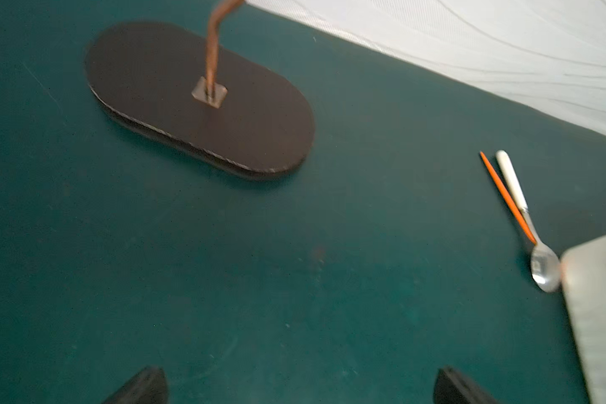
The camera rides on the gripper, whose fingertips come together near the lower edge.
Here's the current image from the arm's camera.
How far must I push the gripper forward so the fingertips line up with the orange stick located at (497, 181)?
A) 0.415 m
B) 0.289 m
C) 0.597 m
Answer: B)
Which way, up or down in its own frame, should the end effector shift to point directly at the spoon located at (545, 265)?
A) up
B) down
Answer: B)
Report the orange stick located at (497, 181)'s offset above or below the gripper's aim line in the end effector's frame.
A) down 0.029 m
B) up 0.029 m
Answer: A)
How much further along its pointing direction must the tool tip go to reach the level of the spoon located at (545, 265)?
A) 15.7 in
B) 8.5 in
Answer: B)
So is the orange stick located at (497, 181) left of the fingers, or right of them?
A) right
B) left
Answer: A)
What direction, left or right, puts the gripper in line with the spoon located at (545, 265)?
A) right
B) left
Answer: A)
